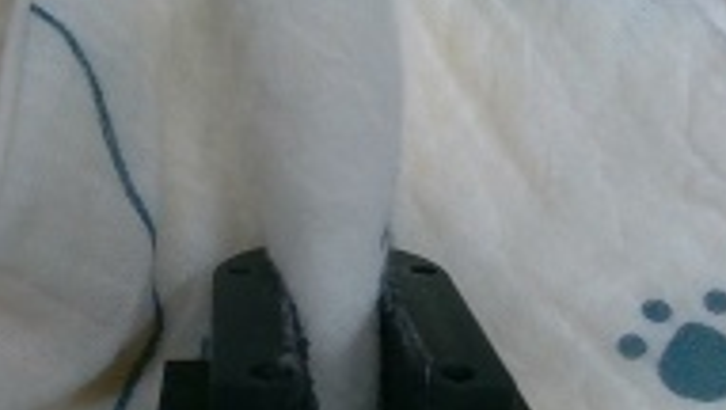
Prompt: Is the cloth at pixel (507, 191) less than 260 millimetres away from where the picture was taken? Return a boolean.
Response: true

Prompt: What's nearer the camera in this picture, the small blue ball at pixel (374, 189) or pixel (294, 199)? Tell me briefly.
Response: No small blue ball in view, so I can't say.

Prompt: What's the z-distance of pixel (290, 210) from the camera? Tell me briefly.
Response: Seen from the camera, pixel (290, 210) lies at a depth of 94 millimetres.

